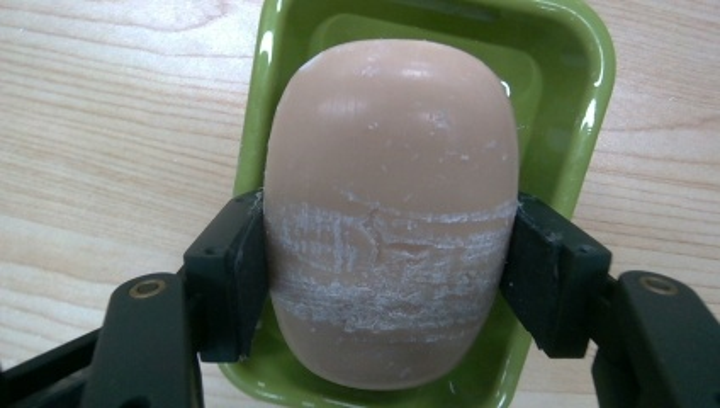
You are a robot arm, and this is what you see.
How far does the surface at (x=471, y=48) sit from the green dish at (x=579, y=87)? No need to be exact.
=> Around 0.04 m.
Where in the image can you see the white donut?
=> I can't see the white donut here.
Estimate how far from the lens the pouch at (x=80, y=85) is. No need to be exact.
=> I'd need a view that shows the pouch, and this one doesn't.
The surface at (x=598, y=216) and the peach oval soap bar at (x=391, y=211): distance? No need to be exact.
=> Around 0.10 m.
